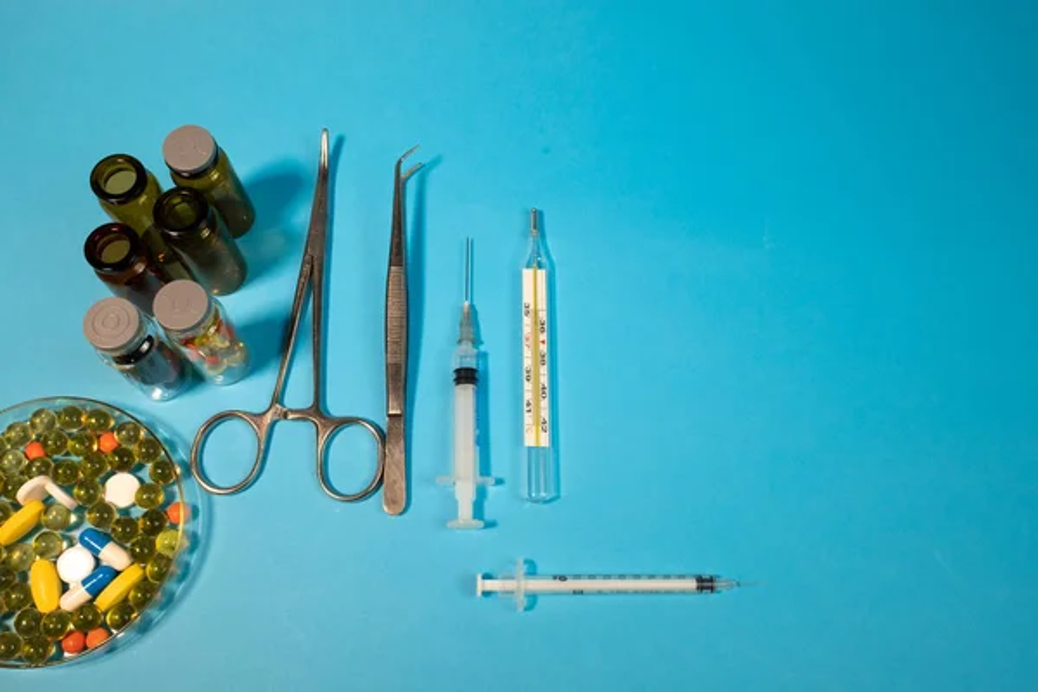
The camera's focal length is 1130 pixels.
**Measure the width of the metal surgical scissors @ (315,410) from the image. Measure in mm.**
70 mm

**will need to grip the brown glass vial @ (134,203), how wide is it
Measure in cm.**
2.1 cm

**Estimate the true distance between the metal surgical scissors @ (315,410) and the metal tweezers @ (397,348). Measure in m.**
0.041 m

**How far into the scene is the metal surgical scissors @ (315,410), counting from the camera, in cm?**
45.2 cm

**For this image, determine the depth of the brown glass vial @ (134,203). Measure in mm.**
434 mm

